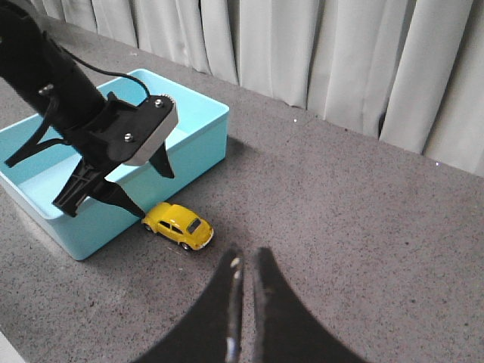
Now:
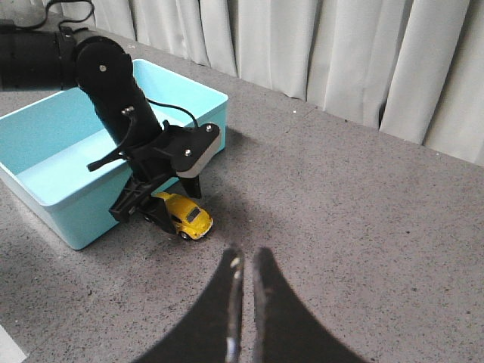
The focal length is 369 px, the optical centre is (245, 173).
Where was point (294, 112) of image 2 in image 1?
[295, 121]
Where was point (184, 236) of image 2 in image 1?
[185, 247]
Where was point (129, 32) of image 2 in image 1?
[131, 39]
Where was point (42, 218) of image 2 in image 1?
[45, 229]
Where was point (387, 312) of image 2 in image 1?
[386, 324]
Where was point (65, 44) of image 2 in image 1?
moved
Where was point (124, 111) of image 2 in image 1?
moved
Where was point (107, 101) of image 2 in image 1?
moved
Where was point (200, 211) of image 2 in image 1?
[201, 222]
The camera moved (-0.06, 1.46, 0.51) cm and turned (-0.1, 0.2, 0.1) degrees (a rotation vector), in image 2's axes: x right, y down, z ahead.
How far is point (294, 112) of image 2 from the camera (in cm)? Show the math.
Same point in image 1: (295, 121)
Lens distortion: small
Without the rotation = (295, 121) rotated by (0.1, -0.2, -0.1) degrees = (294, 120)
Shift in y = 120 - 112 = 8 px, too small to triangulate
Depth by eye ≈ 74.6 cm
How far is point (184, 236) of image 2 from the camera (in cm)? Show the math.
Same point in image 1: (185, 247)
Lens distortion: small
Without the rotation = (185, 247) rotated by (0.1, -0.2, -0.1) degrees = (184, 246)
Shift in y = 246 - 236 = 10 px
Pixels from centre = 246 - 173 = 73 px
Depth = (focal length × move down - pixels from centre × move ahead) / shift = (369 × 1.46 - 73 × 0.51) / 10 = (538.74 - 37.23) / 10 = 501.51 / 10 = 50.2 cm
